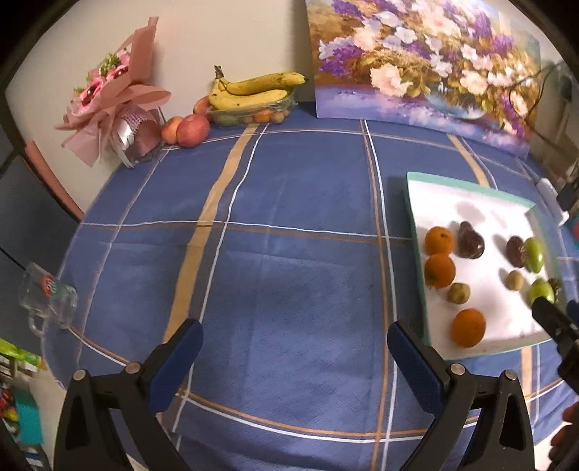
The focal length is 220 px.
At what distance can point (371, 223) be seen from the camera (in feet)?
0.825

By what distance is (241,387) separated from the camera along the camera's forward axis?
17.9 cm

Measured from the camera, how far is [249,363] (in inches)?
7.50

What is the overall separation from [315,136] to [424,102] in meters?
0.251

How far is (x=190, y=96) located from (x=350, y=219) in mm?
515

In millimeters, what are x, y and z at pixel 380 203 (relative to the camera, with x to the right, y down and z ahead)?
(112, -66, 265)

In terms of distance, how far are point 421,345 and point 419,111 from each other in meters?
0.466

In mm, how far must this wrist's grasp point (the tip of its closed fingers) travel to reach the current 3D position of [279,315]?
85

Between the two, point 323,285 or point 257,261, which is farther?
point 257,261

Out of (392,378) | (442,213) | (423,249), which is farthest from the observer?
(442,213)

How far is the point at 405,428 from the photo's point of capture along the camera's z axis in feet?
0.453

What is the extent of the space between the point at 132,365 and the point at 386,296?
0.214 m

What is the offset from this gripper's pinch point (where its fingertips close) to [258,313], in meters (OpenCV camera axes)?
(-0.034, 0.024, 0.084)

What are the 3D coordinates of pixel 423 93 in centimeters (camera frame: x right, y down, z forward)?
(26.2, -32.2, 29.8)

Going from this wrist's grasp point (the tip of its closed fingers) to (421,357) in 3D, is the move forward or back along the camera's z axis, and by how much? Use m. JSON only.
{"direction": "back", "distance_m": 0.060}

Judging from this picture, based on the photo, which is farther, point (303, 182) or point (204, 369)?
point (303, 182)

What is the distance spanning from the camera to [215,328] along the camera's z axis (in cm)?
21.1

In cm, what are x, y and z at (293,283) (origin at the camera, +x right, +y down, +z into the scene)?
(0.1, 2.9, 22.6)

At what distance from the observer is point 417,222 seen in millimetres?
243

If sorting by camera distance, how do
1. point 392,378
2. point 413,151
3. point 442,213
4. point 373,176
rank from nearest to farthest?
1. point 392,378
2. point 442,213
3. point 373,176
4. point 413,151

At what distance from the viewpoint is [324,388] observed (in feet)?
0.566

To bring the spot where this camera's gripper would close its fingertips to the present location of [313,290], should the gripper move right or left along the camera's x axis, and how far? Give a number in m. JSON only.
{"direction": "right", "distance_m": 0.021}

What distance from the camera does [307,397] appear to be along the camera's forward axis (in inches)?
6.68

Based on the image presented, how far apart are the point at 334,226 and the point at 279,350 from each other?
0.149m

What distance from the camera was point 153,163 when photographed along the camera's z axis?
39.8cm

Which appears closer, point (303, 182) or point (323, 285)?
point (323, 285)

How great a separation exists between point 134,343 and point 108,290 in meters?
0.110
